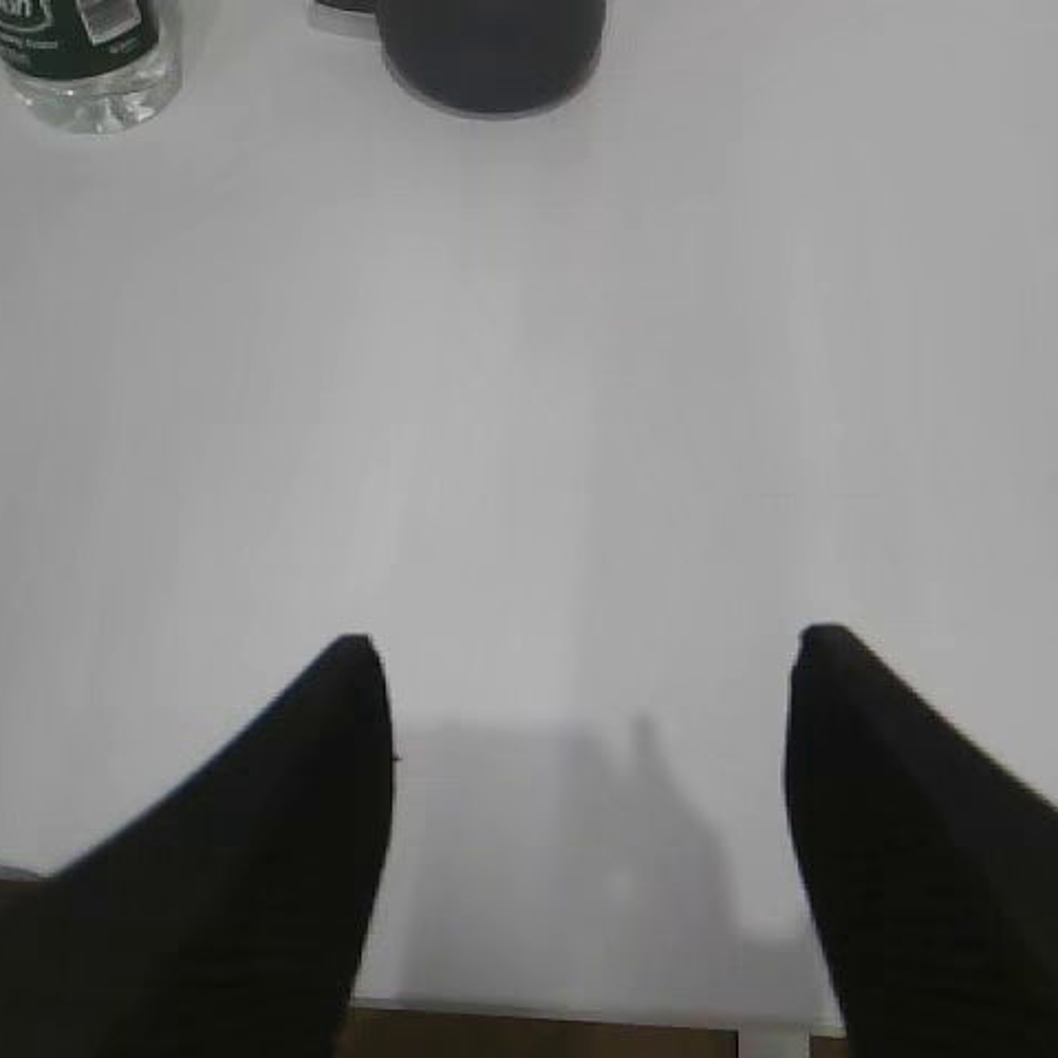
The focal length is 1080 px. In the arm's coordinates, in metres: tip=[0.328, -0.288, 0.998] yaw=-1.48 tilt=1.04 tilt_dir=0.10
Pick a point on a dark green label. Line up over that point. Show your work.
Dark green label: at (45, 38)
Spot straight below the gripper: (600, 990)
Offset right in the image ~ -0.175 m
Offset up in the image ~ 0.281 m
Image right, in the arm's axes = (cos(yaw), sin(yaw)) = (cos(-1.48), sin(-1.48)) = (0.091, -0.996)
Image up, in the arm's axes = (-sin(yaw), cos(yaw)) = (0.996, 0.091)
Move = offset right * image right + offset up * image up = -0.175 * (0.091, -0.996) + 0.281 * (0.996, 0.091) = (0.264, 0.200) m
Target = tip + move = (0.328, -0.288) + (0.264, 0.200) = (0.592, -0.088) m
Length of the move = sqrt(0.264**2 + 0.200**2) = 0.331 m
Lined up before the move (within 0.02 m)? 0.331 >= 0.02, so no
